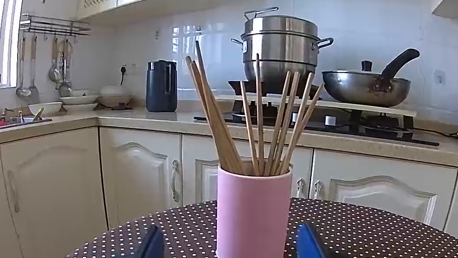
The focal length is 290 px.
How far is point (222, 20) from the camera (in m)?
1.363
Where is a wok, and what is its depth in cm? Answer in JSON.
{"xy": [364, 87], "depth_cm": 78.0}
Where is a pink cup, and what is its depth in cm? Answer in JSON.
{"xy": [251, 204], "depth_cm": 28.1}
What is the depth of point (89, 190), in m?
1.047
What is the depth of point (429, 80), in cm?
100.3
